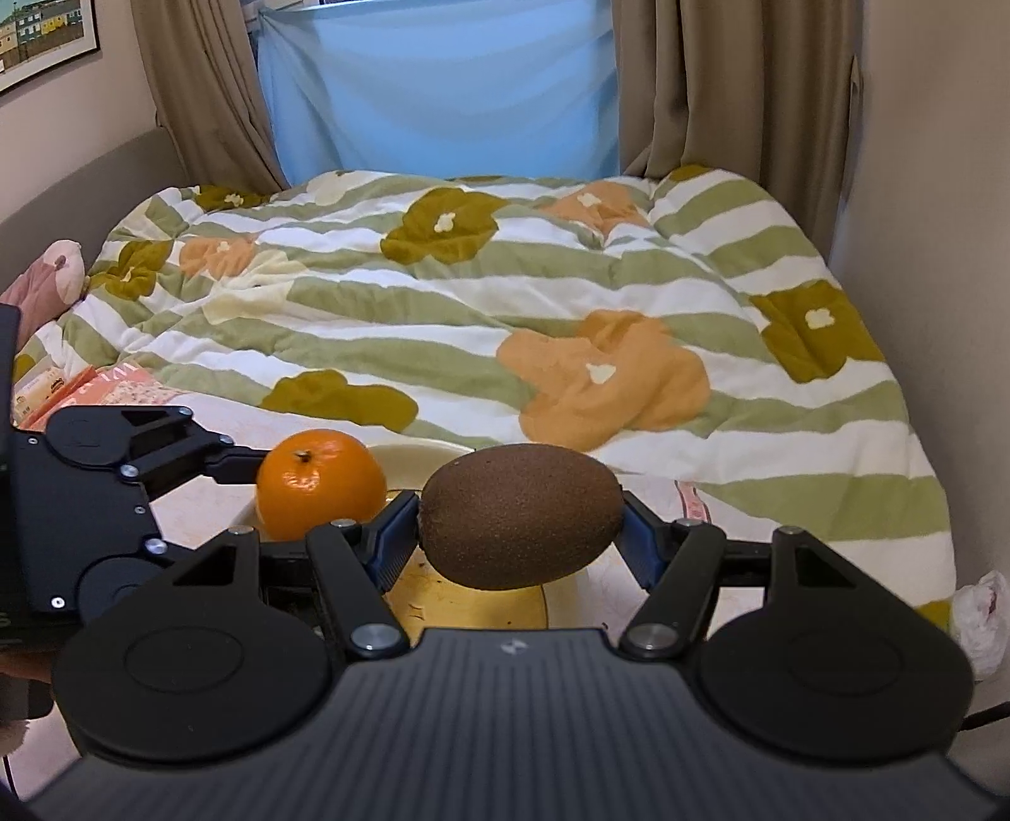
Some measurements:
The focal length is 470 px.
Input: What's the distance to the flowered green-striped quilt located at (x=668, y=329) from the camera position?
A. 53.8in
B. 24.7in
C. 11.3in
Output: B
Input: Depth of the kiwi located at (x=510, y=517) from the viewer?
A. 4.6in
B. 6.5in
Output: A
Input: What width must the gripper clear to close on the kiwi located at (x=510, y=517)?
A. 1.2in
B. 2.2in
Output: B
